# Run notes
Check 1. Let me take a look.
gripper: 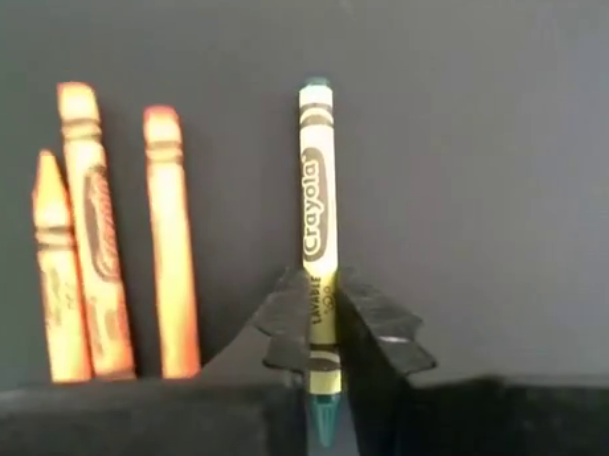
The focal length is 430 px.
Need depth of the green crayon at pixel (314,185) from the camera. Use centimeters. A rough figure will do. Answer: 11
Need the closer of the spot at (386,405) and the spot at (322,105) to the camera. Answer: spot at (386,405)
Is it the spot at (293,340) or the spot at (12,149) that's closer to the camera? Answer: spot at (293,340)
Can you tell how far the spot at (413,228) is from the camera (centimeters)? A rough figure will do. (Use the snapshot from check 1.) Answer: 12
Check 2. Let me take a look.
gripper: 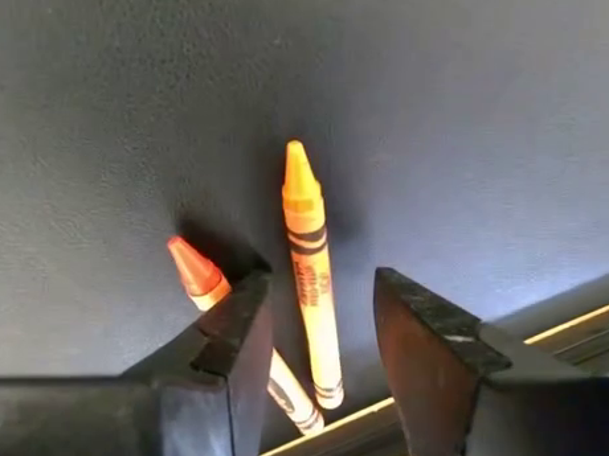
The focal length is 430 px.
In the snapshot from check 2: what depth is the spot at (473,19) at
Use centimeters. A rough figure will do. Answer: 8
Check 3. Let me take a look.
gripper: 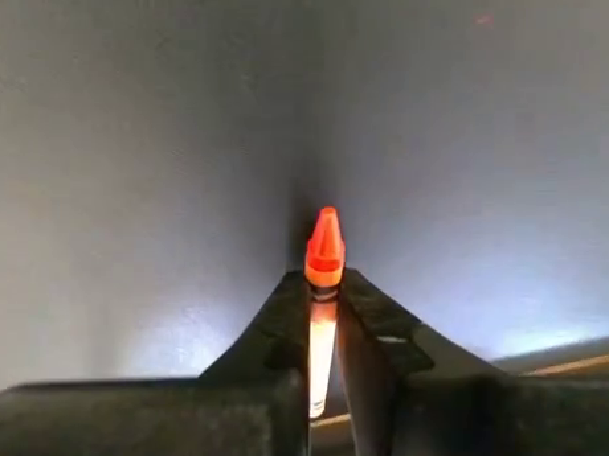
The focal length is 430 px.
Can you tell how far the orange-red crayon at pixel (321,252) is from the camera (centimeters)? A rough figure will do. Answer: 10
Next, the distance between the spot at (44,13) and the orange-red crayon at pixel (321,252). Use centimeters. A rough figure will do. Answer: 7
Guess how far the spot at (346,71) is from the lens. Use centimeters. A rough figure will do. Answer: 8
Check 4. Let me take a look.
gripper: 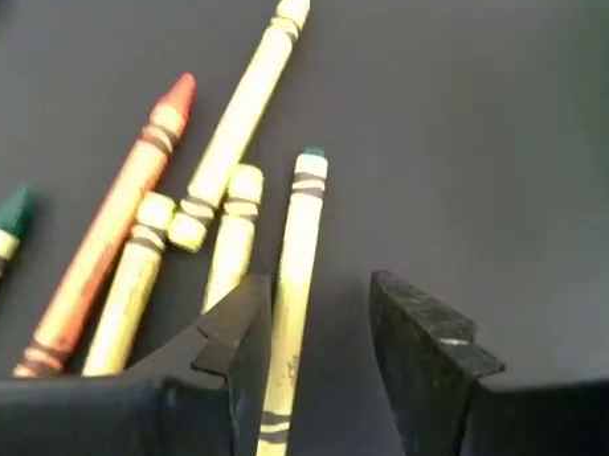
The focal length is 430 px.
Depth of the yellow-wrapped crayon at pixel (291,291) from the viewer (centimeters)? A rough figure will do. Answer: 11
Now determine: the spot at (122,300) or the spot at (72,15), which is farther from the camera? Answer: spot at (72,15)
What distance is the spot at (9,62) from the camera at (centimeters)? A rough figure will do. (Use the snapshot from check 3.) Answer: 7
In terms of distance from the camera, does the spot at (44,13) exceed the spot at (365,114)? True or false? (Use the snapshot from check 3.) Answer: False.
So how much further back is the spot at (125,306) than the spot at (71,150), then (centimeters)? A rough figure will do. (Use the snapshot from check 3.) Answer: 3
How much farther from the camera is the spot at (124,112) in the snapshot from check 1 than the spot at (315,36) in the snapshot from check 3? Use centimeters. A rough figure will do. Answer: 4
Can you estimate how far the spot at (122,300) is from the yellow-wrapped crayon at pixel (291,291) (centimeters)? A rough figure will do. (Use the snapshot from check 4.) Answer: 4
